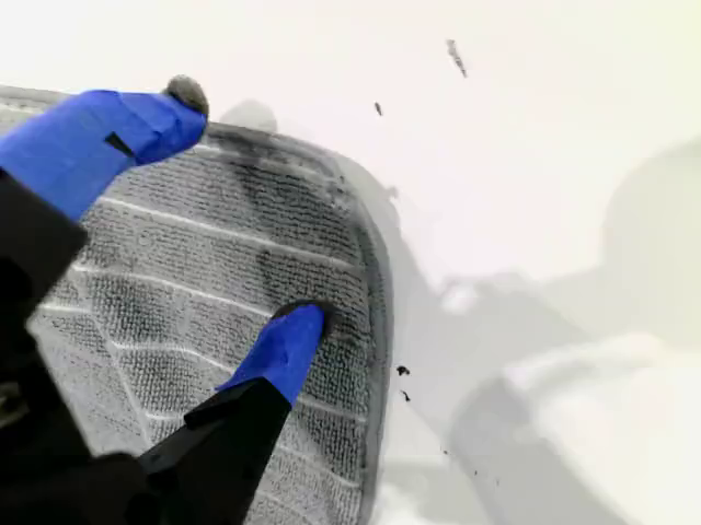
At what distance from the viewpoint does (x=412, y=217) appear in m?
0.125

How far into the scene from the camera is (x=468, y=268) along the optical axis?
0.124 meters

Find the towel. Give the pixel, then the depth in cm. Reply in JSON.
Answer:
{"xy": [165, 296], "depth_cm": 15.4}

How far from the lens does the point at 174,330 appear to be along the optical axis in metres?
0.156

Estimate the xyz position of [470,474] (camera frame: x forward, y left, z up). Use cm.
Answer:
(14.1, -3.3, -6.0)

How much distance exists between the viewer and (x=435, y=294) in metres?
0.129

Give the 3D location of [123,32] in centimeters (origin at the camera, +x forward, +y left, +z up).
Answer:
(14.0, 6.5, 6.5)

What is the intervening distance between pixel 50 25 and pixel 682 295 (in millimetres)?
185

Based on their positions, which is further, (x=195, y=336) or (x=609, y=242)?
(x=195, y=336)

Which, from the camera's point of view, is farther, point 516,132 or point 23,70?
point 23,70

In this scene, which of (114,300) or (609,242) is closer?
(609,242)

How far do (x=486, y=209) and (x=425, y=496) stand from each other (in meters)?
0.089

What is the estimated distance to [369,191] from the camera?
127mm

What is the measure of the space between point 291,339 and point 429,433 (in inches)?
2.12

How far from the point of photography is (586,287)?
11.4cm

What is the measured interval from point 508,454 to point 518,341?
34 millimetres

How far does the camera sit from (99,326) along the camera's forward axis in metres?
0.166

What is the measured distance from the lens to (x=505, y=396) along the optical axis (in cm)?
13.0
